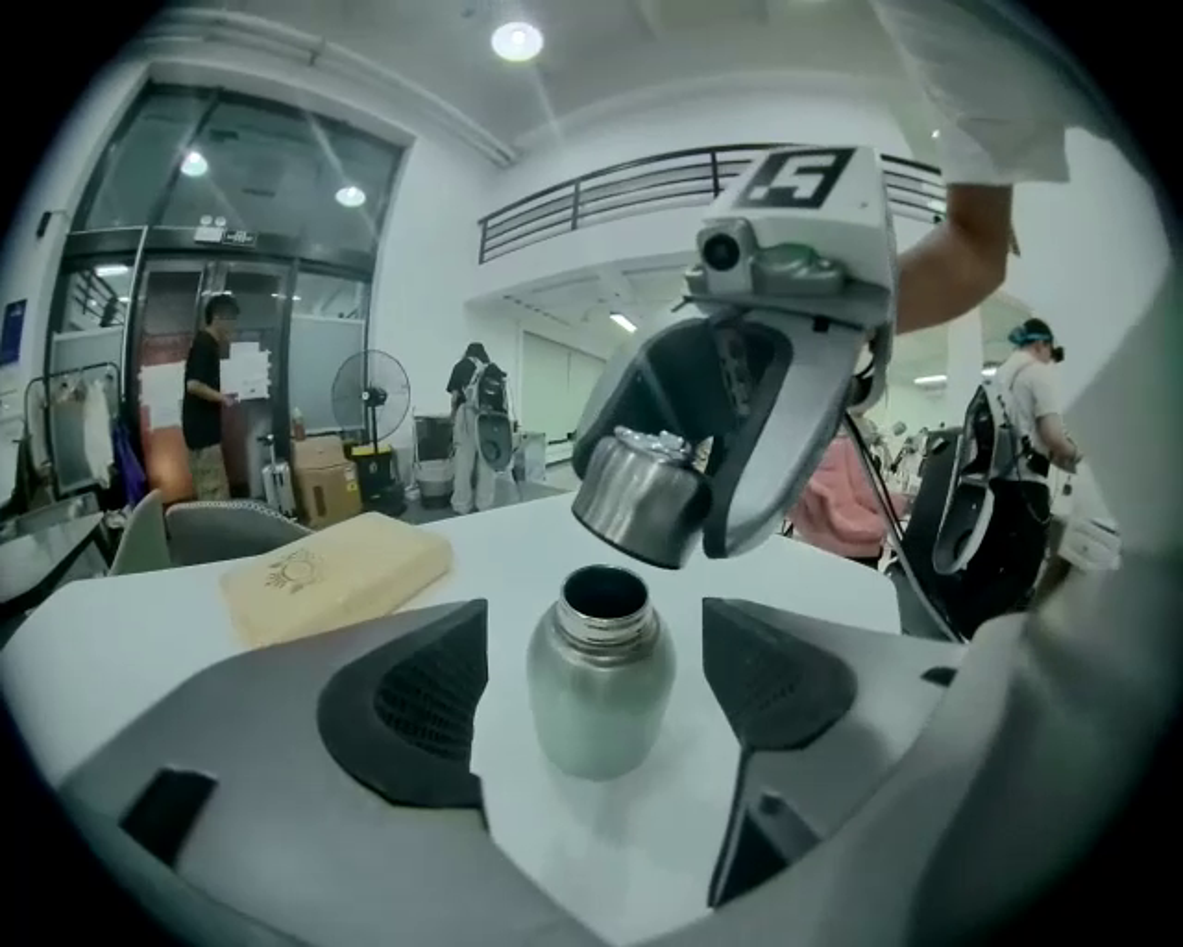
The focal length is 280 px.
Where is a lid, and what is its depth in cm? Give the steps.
Position in the image: (646, 489)
Edge pixels: (623, 549), (669, 432)
Span in pixels = √((669 − 623)² + (549 − 432)²) = 126 px
True span ≈ 4.5 cm
Distance = focal length × true span / span in pixels = 280 × 4.5 / 126 = 10.0 cm
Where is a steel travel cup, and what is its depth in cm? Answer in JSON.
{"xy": [597, 674], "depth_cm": 8.8}
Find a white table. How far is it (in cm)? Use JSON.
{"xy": [464, 546], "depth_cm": 36.1}
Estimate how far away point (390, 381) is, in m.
2.182
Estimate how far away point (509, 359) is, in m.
3.860
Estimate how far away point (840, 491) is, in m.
1.489
